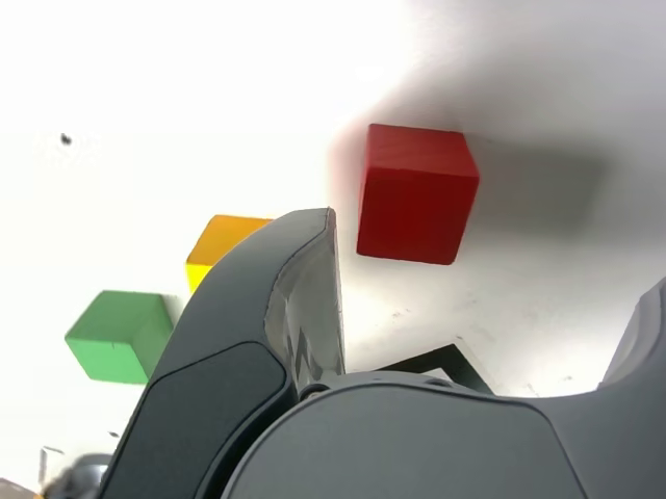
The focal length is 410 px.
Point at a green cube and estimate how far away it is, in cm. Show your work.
Pixel: (119, 338)
Edge pixels: (115, 382), (122, 292)
Size in pixels = √((122 - 115)² + (382 - 292)²) = 90 px
True size ≈ 5.4 cm
Distance = focal length · true size / size in pixels = 410 · 5.4 / 90 = 24.6 cm
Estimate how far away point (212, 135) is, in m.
0.183
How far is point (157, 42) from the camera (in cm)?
16.0
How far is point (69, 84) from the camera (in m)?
0.175
